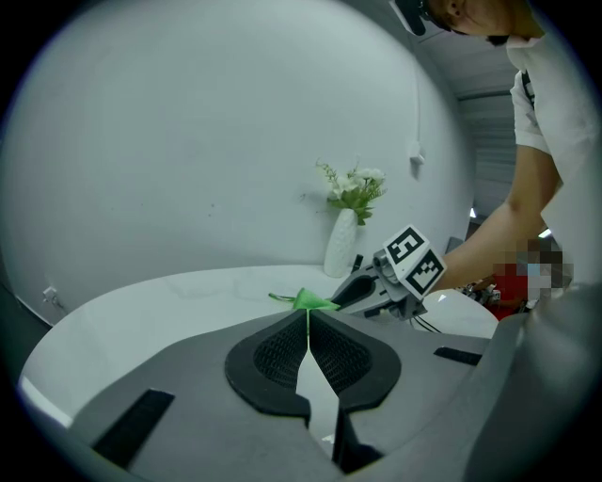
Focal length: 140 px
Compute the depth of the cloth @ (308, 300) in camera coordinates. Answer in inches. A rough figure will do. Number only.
9
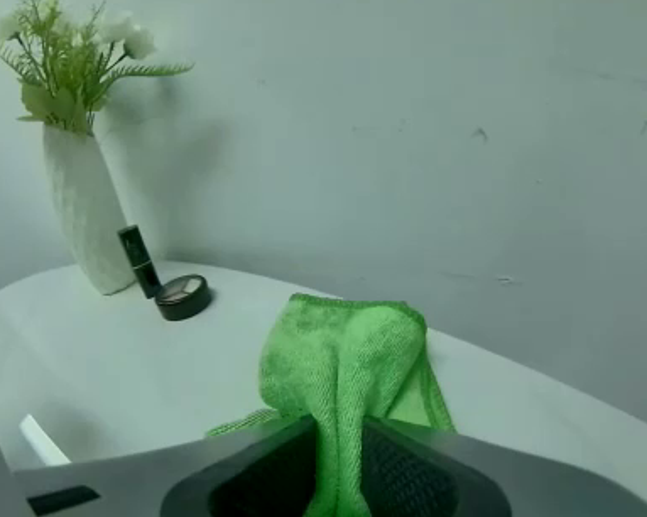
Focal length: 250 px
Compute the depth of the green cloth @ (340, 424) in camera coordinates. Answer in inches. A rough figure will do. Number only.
4
